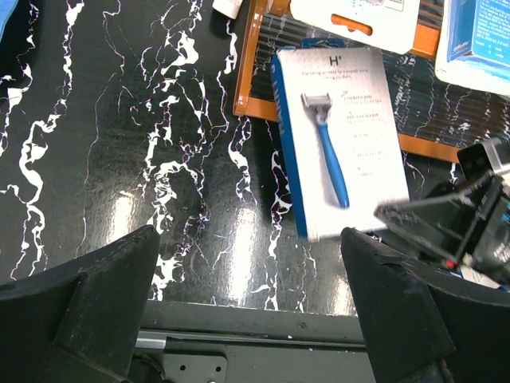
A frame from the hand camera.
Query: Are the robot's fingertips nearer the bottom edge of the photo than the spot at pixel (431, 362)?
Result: No
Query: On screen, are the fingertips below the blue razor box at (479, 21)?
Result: Yes
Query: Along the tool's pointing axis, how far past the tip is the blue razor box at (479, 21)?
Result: About 17.0 centimetres
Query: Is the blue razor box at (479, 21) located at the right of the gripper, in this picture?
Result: Yes
